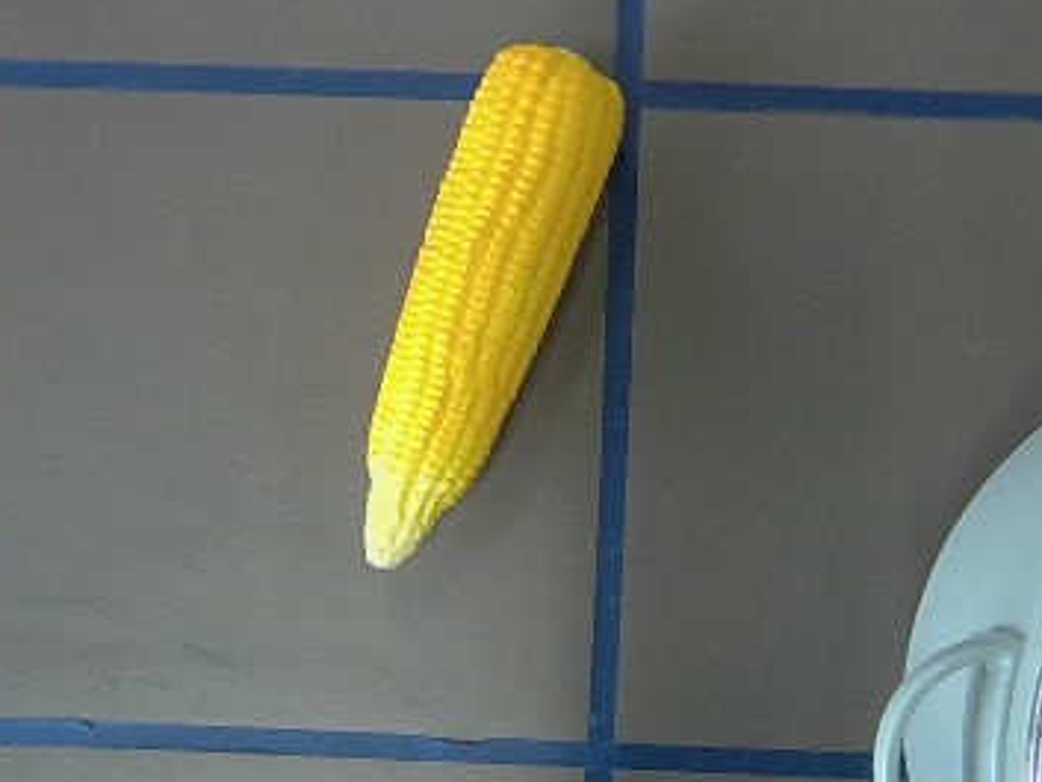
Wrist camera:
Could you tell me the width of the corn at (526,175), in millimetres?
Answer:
48 mm
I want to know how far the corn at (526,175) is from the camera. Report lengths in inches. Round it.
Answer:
17 in
